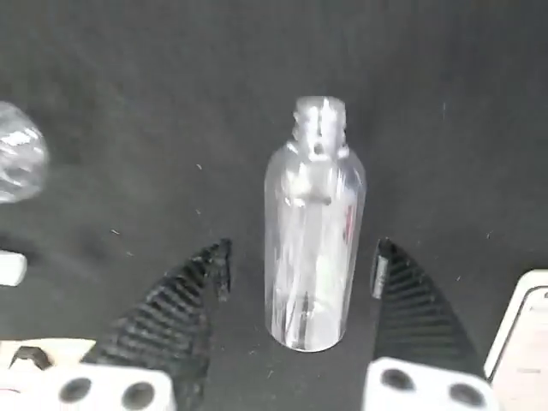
Looking through the camera, pixel (545, 255) is about 189 mm away.
The 3D distance between pixel (123, 157) and pixel (512, 68) comes to 169 mm.
Pixel (120, 221) and pixel (408, 309) are 152 mm apart.
From the look of it, pixel (354, 44) is 152 mm from the camera.
